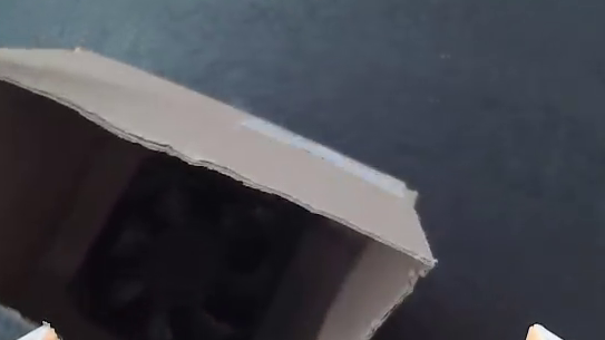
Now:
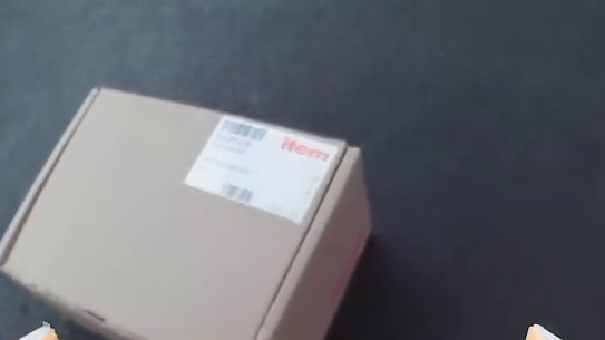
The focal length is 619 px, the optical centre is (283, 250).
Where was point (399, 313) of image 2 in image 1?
out of view
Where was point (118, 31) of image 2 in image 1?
[95, 24]
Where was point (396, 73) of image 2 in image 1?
[398, 73]
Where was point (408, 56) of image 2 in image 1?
[411, 55]
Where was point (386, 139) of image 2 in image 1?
[388, 147]
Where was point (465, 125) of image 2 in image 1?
[474, 132]
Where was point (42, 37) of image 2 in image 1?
[15, 30]
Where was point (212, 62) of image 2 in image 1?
[196, 58]
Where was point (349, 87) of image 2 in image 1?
[347, 88]
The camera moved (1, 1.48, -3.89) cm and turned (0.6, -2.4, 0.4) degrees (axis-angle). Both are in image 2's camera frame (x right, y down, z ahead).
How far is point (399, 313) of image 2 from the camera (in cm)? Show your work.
In image 1: out of view, so can't triangulate
Depth ≈ 35.2 cm
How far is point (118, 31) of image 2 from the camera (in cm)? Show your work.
In image 1: (95, 24)
Lens distortion: too large to triangulate
Depth ≈ 52.1 cm
